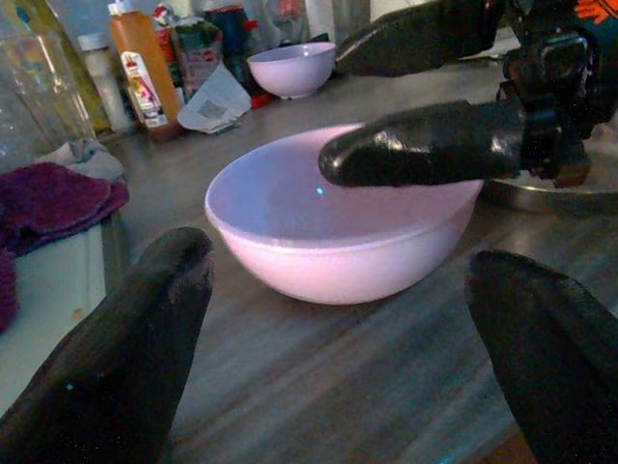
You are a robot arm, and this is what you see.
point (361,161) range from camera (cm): 12
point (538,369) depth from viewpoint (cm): 7
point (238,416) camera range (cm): 16
